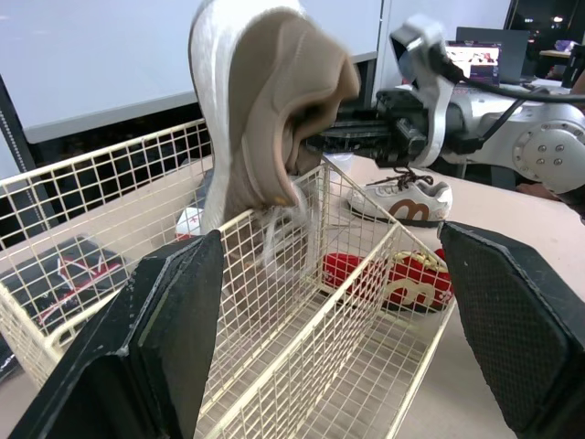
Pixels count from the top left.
### distance camera pixel (x=424, y=271)
(in cm) Just the number.
38.2

### Depth comparison between pixel (x=420, y=268) and pixel (x=348, y=412): which is farther?
pixel (x=420, y=268)

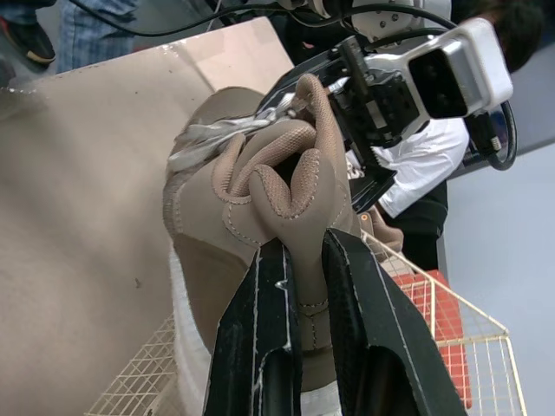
### distance camera pixel (x=358, y=28)
(in cm) Just the number.
25.4

### Depth comparison between pixel (x=281, y=306) and pixel (x=447, y=52): which is farther?
pixel (x=447, y=52)

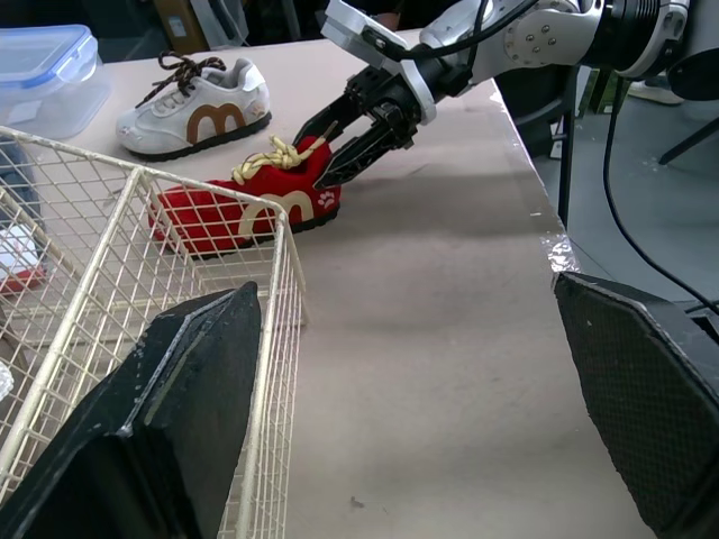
### distance camera pixel (x=249, y=496)
(in cm) Just the number.
14.9

### Depth comparison between pixel (x=445, y=197) and pixel (x=372, y=88): which is farther?
pixel (x=445, y=197)

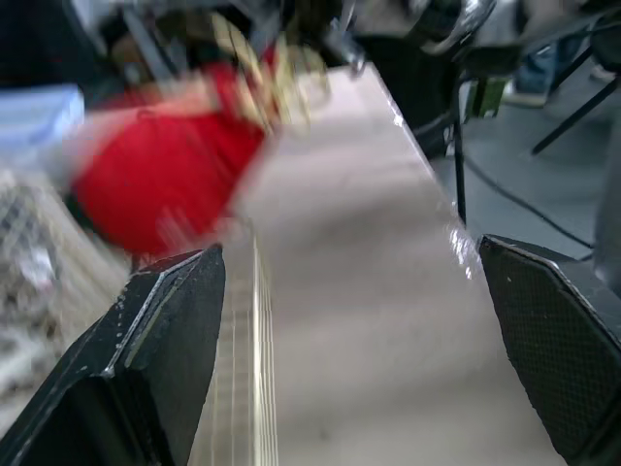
### distance camera pixel (x=352, y=247)
(in cm) Just the number.
38.9

### Depth comparison between pixel (x=245, y=153) and pixel (x=575, y=295): which is farther?
pixel (x=245, y=153)

